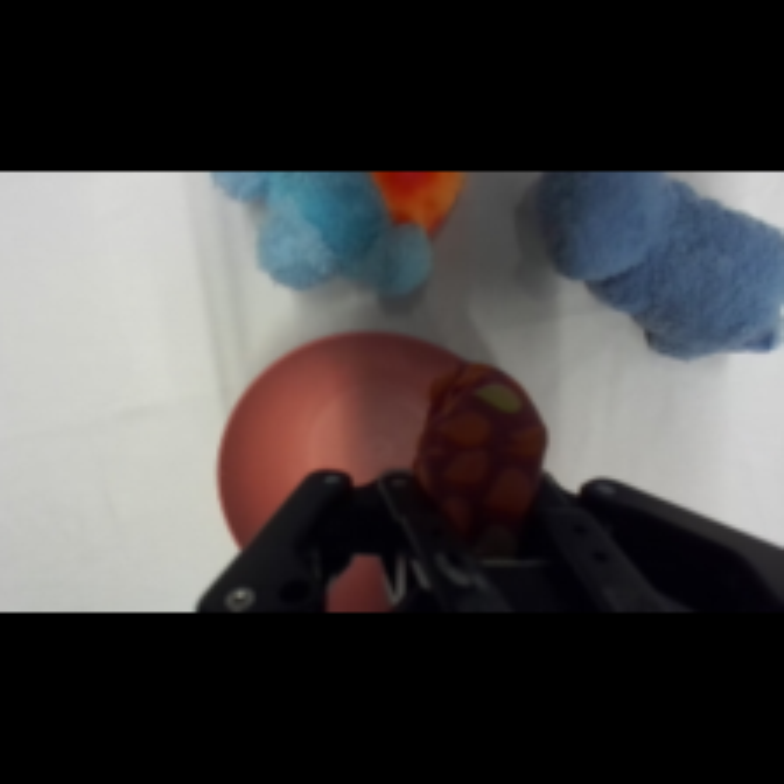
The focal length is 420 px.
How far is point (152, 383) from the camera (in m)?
0.295
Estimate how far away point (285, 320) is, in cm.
28.2
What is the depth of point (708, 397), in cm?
28.1
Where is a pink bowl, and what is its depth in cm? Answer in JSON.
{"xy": [323, 428], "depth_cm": 29.3}
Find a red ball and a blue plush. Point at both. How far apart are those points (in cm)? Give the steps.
Red ball: pixel (481, 453), depth ≈ 10.8 cm
Blue plush: pixel (673, 253), depth ≈ 22.2 cm
Offset in the image plane ≈ 15.3 cm
Depth offset = 22.2 − 10.8 = 11.4 cm
Straight-line distance = √(offset in the image plane² + depth offset²) = √(15.3² + 11.4²) = 19.1 cm
